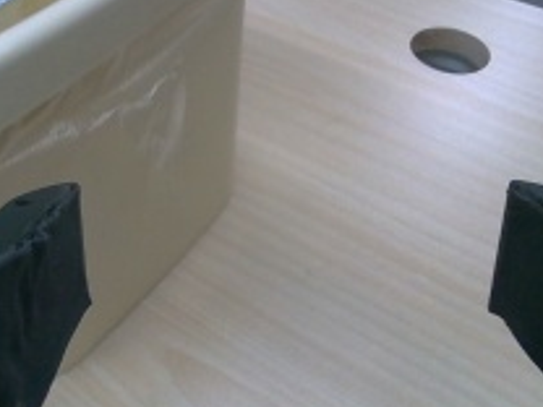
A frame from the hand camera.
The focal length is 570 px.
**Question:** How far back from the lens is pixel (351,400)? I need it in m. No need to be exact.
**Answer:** The camera is 0.22 metres from pixel (351,400).

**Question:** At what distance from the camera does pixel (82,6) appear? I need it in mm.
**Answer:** Somewhere near 126 millimetres.

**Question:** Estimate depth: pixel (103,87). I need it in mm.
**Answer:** That's 145 millimetres.

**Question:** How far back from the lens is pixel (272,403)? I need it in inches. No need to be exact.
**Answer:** Depth: 9 inches.

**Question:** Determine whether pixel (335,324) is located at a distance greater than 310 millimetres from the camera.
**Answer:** no

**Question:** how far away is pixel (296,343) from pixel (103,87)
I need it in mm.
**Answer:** Just about 138 millimetres.

